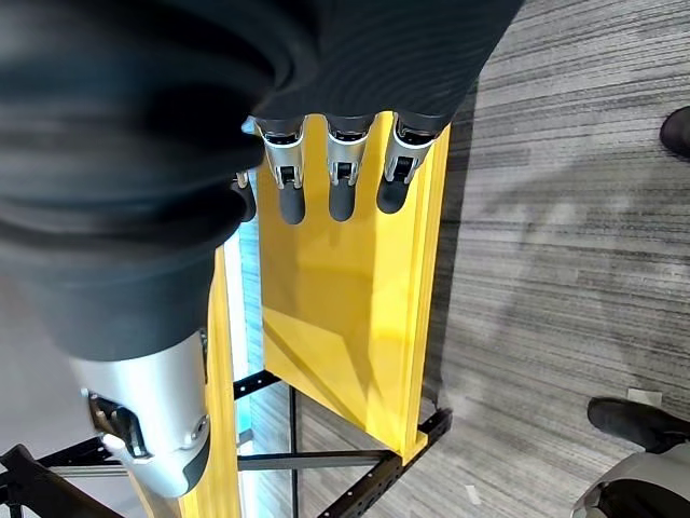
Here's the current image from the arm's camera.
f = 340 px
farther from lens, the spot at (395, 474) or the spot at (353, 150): the spot at (395, 474)
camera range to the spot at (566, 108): 485mm
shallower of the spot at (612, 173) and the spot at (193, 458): the spot at (193, 458)
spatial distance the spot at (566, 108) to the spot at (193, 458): 616mm
